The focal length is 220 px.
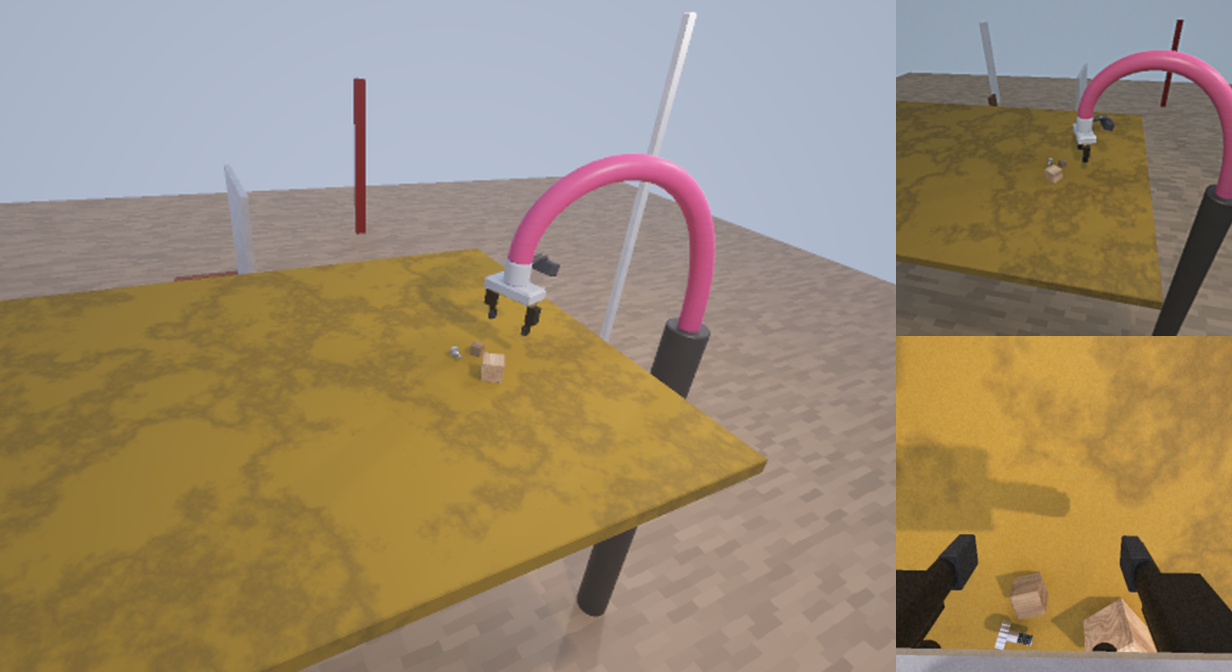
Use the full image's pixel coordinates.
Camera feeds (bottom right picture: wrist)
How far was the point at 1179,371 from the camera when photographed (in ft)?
0.392

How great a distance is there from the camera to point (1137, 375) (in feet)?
0.397

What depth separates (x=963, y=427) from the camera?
13.5 cm

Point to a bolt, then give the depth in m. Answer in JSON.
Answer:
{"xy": [1012, 636], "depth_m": 0.187}

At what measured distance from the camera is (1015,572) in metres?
0.178

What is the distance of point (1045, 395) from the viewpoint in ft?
0.415

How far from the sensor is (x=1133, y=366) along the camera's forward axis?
119 mm

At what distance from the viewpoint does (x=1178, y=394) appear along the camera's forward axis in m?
0.125

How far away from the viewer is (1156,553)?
169mm

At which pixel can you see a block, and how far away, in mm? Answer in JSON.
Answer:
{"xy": [1028, 596], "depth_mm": 160}
